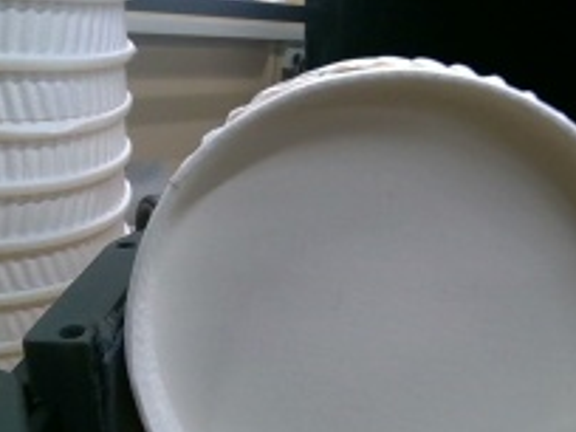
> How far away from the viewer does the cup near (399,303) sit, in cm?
It's roughly 8.1cm from the lens.
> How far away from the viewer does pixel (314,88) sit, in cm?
It's roughly 7.6cm from the lens.
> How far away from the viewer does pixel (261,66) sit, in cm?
It's roughly 187.8cm from the lens.
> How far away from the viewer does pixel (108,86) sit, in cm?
It's roughly 16.9cm from the lens.
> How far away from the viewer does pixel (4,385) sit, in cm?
It's roughly 7.2cm from the lens.
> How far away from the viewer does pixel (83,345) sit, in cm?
It's roughly 7.3cm from the lens.
